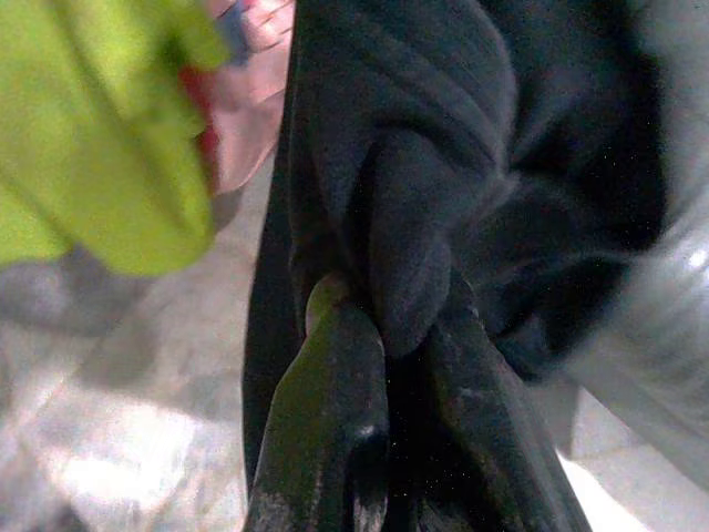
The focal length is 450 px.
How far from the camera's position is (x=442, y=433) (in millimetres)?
58

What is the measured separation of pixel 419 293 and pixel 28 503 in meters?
0.771

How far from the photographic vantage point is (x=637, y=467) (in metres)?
0.652

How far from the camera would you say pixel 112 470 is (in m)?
0.617

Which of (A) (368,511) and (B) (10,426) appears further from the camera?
(B) (10,426)

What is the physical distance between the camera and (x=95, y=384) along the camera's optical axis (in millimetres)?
656

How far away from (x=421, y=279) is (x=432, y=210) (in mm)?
11

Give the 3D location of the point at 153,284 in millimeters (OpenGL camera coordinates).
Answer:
(-329, -31, -715)

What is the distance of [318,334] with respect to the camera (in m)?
0.066

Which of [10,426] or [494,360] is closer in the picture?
[494,360]

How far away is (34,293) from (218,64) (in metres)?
0.553

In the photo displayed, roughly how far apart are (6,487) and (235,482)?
1.018 ft

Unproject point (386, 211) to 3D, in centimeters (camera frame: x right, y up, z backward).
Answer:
(0.4, 0.8, -6.9)

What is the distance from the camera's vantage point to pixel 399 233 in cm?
6.8

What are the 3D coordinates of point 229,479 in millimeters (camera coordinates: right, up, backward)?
(-179, -297, -617)

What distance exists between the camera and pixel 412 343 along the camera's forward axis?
0.215 feet

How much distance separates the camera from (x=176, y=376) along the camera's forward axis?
66.4 cm

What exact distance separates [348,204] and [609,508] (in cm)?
75.1

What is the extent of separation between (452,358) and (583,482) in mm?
726

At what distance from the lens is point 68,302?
701 mm

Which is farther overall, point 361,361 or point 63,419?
point 63,419
